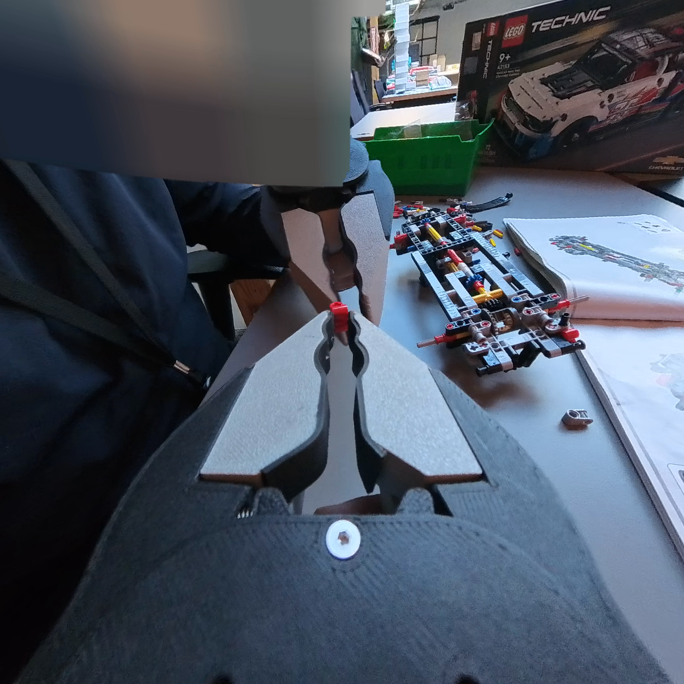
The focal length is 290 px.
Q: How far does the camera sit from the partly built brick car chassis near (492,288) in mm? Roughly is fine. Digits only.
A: 254
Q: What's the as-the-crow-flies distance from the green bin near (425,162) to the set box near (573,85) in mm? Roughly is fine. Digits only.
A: 321
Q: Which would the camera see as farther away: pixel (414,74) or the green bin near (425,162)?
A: pixel (414,74)
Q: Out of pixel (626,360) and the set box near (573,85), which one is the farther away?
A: set box near (573,85)
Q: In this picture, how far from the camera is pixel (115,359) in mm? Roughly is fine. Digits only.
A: 226
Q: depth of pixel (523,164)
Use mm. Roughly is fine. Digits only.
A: 669
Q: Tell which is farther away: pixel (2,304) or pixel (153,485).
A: pixel (2,304)
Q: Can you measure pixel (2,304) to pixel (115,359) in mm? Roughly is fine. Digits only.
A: 70
